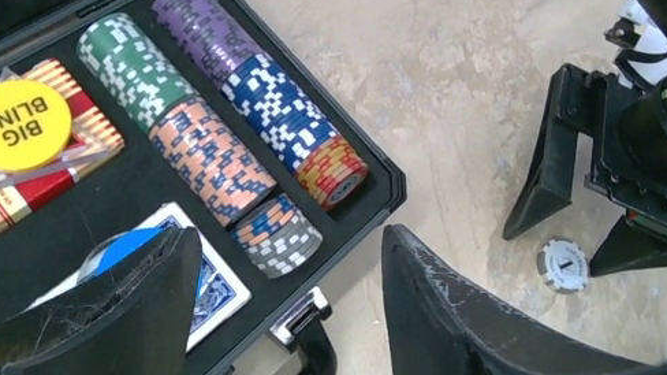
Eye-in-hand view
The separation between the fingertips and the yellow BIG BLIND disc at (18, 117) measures 20.6 cm.
